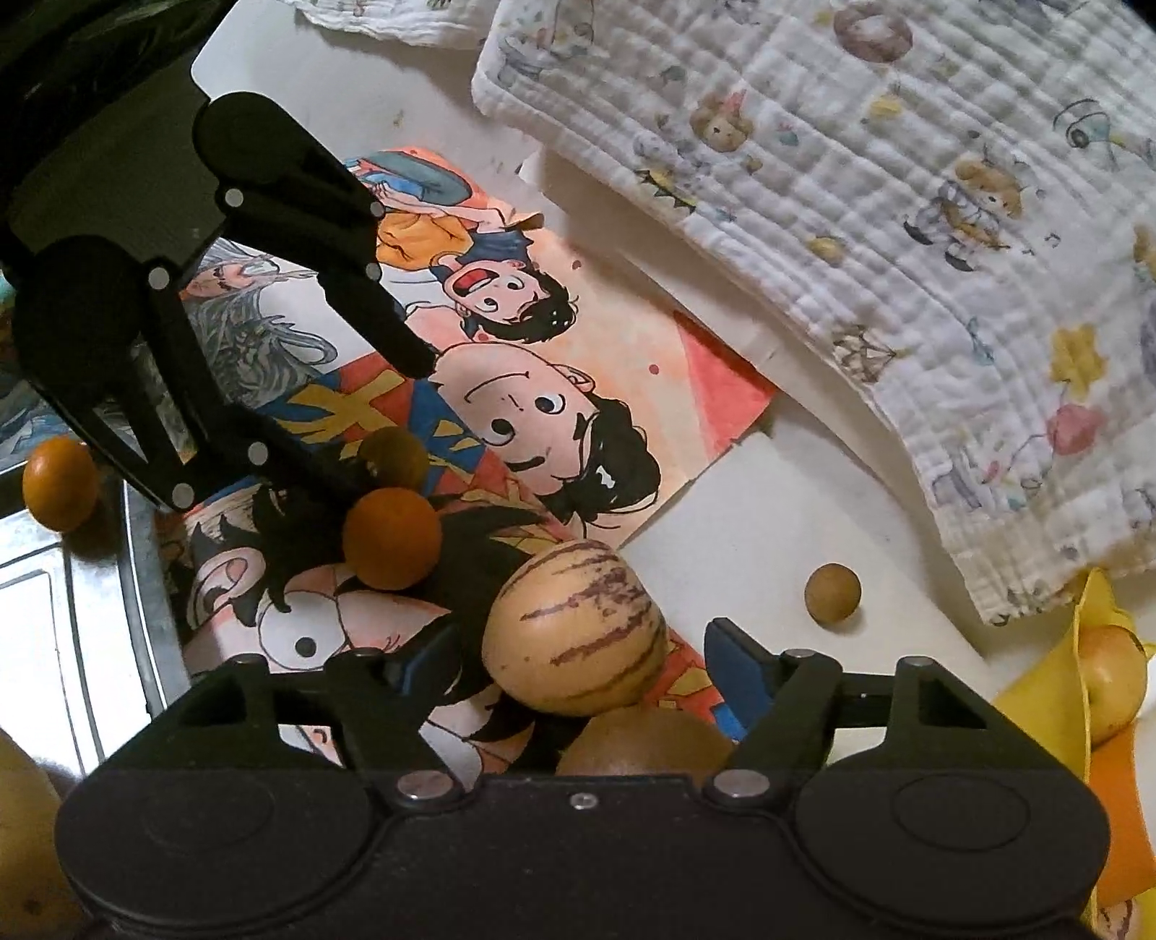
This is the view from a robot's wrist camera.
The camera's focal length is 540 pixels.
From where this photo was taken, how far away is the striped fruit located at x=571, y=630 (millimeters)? It's about 141 millimeters away.
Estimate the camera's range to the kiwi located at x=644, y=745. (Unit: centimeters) Approximately 13.0 centimeters.
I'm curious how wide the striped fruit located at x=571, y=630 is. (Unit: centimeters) 5.1 centimeters, roughly.
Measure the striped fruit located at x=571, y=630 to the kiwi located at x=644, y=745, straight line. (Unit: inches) My estimate is 1.4 inches.
